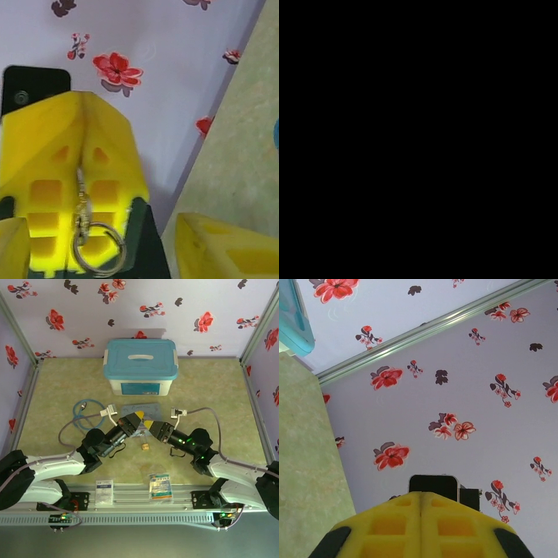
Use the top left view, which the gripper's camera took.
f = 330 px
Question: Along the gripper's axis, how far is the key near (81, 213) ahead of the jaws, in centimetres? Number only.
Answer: 1.3

